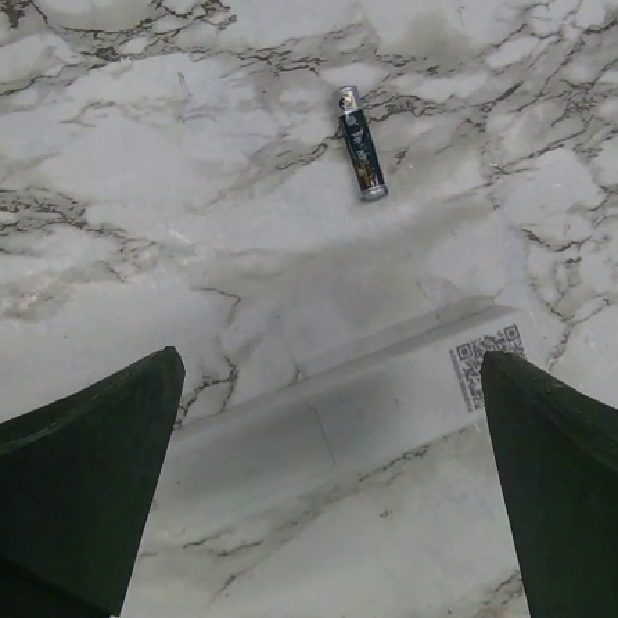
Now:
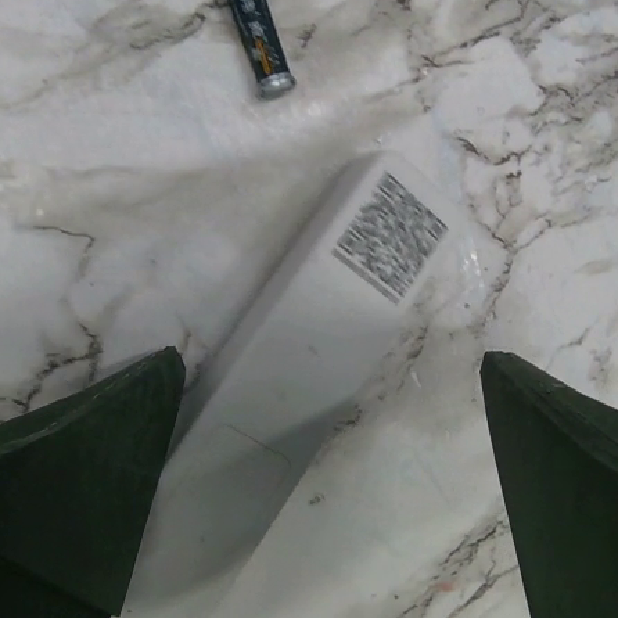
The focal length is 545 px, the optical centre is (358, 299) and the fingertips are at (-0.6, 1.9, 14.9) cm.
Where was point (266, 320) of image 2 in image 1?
[354, 364]
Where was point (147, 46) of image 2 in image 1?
[286, 167]
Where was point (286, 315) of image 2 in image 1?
[369, 361]
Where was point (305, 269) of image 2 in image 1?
[387, 327]
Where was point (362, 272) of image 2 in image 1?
[432, 330]
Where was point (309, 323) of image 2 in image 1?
[387, 369]
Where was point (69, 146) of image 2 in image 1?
[231, 235]
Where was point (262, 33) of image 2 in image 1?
[366, 158]
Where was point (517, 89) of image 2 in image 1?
[579, 189]
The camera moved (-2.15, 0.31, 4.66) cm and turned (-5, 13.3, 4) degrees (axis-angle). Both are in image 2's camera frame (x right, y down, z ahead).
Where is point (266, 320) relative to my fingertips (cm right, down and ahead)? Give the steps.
In image 1: (354, 364)
Lens distortion: small
Corrected for the turn = (354, 364) rotated by (5, -13.3, -4) degrees = (228, 322)
Shift in x = 228 − 266 = -38 px
Pixels from centre = 228 − 358 = -130 px
Depth = (focal length × move right − pixels from centre × move ahead) / shift = (545 × (-2.15) − (-130) × 4.66) / (-38) = (-1171.75 − (-605.8)) / (-38) = -565.95 / (-38) = 14.9 cm
Right of the camera = (x − centre x) × depth / focal length = (266 − 358) × 14.9 / 545 = -2.5 cm
Down from the camera = (y − centre y) × depth / focal length = (320 − 299) × 14.9 / 545 = 0.6 cm
Offset = (right, down, depth) − fingertips = (-2.5, 0.6, 14.9) − (-0.6, 1.9, 14.9) = (-1.9, -1.3, 0.0) cm
Between the fingers? maybe
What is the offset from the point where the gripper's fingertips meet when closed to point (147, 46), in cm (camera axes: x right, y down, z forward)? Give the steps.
In image 1: (286, 167)
Lens distortion: small
Corrected for the turn = (286, 167) rotated by (5, -13.3, -4) degrees = (135, 116)
Shift in y = 116 − 46 = 70 px
Pixels from centre = 116 − 299 = -183 px
Depth = (focal length × move down − pixels from centre × move ahead) / shift = (545 × 0.31 − (-183) × 4.66) / 70 = (168.95 − (-852.78)) / 70 = 1021.73 / 70 = 14.6 cm
Right of the camera = (x − centre x) × depth / focal length = (147 − 358) × 14.6 / 545 = -5.7 cm
Down from the camera = (y − centre y) × depth / focal length = (46 − 299) × 14.6 / 545 = -6.8 cm
Offset = (right, down, depth) − fingertips = (-5.7, -6.8, 14.6) − (-0.6, 1.9, 14.9) = (-5.1, -8.7, -0.3) cm
Between the fingers? no
